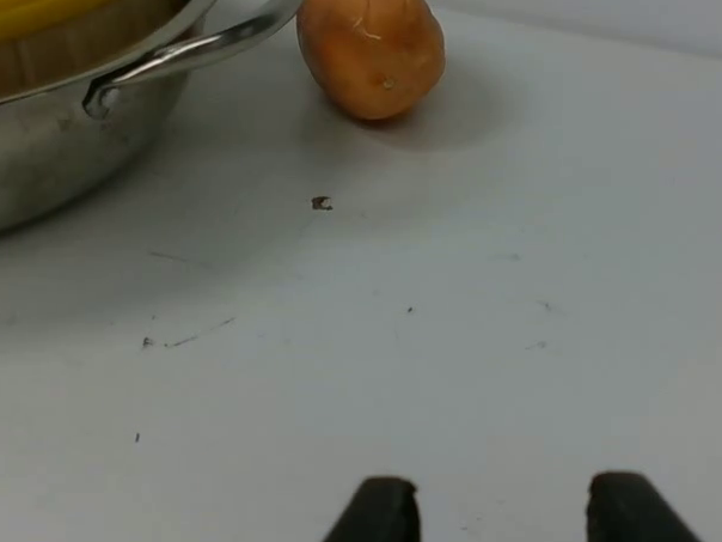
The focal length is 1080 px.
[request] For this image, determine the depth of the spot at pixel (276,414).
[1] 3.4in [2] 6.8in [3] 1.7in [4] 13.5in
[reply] 4
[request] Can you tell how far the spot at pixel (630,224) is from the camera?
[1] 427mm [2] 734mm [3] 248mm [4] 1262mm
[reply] 1
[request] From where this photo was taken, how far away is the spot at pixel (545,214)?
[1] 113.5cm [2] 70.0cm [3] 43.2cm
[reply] 3
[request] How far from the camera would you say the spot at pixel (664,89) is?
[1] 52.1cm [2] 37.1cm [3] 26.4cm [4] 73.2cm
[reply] 1
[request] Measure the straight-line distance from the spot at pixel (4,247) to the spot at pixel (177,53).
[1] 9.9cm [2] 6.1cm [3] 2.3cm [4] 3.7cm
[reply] 1
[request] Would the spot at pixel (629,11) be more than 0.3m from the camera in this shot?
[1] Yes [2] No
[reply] 1
